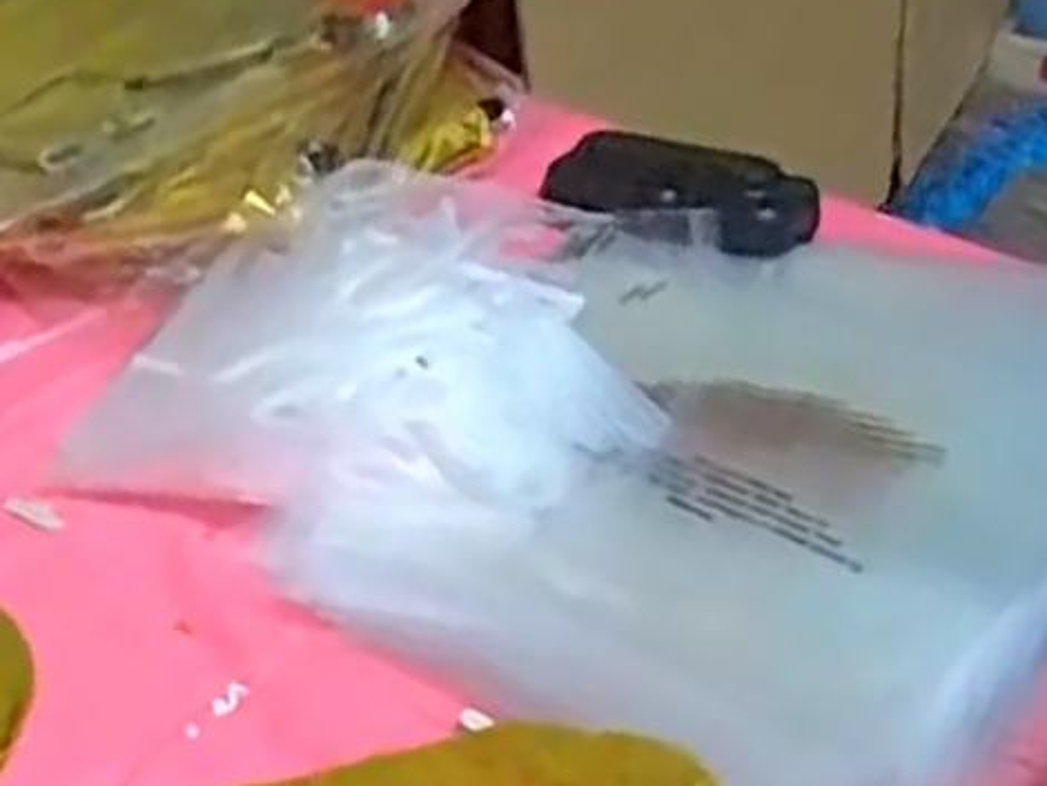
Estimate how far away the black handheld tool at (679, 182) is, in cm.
63.0
